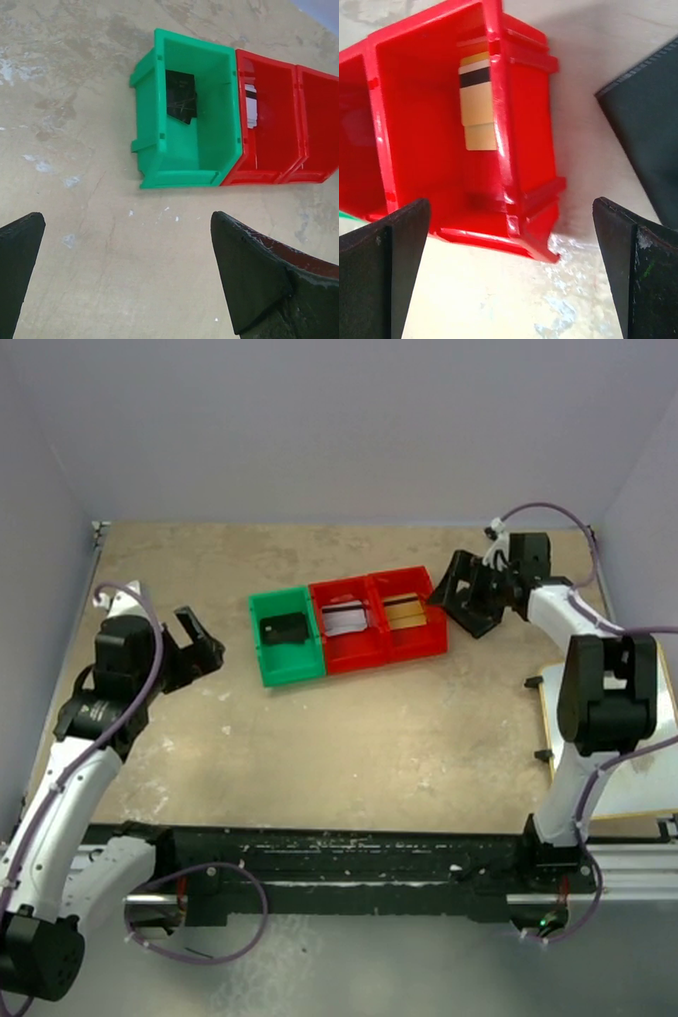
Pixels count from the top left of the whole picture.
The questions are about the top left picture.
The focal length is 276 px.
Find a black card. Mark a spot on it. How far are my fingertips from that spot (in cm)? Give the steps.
Where the fingertips would meet: at (126, 218), depth ≈ 14.8 cm
Black card: at (181, 99), depth ≈ 39.4 cm
Forward = object depth − fingertip depth = 39.4 − 14.8 = 24.6 cm
Right of the fingertips ≈ 6.5 cm
Down from the fingertips ≈ -12.9 cm
Straight-line distance = √(forward² + right² + down²) = √(24.6² + 6.5² + (-12.9)²) = 28.5 cm
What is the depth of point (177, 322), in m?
0.38
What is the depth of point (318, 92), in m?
0.45
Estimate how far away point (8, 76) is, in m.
0.31
